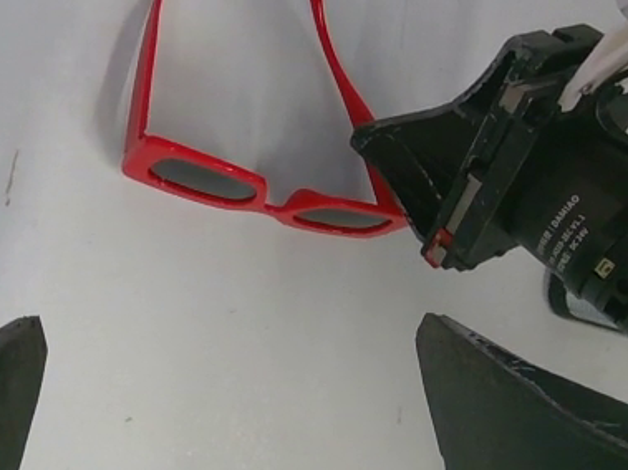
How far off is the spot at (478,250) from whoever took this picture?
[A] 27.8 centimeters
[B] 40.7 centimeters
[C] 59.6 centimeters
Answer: A
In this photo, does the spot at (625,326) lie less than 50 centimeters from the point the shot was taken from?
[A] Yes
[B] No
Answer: A
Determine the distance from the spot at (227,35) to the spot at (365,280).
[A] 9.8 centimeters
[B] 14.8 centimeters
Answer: B
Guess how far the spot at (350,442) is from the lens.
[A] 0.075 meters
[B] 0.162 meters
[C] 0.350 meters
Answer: C
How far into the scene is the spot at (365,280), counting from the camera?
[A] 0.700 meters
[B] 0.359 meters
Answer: B
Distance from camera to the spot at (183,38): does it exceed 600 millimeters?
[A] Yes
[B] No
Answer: B
